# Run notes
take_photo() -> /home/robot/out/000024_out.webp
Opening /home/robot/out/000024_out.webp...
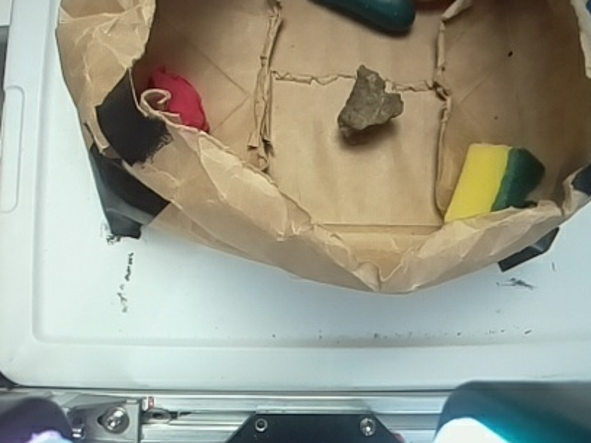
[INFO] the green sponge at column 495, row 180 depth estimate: 263 mm
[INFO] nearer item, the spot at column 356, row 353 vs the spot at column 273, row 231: the spot at column 273, row 231
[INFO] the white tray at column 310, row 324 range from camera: 288 mm
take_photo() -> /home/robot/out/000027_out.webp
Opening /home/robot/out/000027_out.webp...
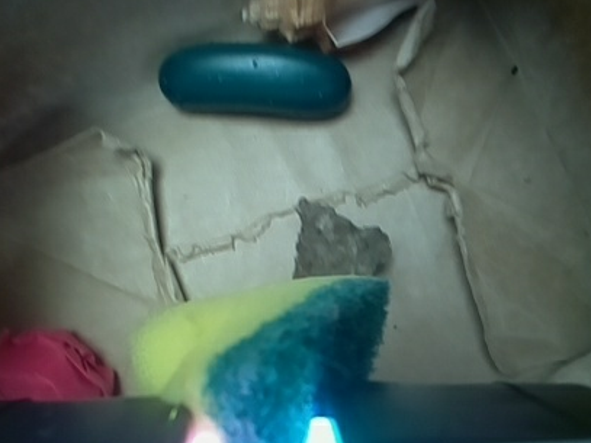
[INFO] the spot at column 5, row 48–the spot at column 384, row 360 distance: 180 mm
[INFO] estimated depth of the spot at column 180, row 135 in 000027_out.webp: 194 mm
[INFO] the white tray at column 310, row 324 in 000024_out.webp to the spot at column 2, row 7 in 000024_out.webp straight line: 312 mm
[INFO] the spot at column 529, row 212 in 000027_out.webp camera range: 193 mm
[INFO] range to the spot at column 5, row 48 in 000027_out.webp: 159 mm
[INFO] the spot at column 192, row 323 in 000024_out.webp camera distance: 284 mm
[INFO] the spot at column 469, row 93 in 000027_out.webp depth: 197 mm
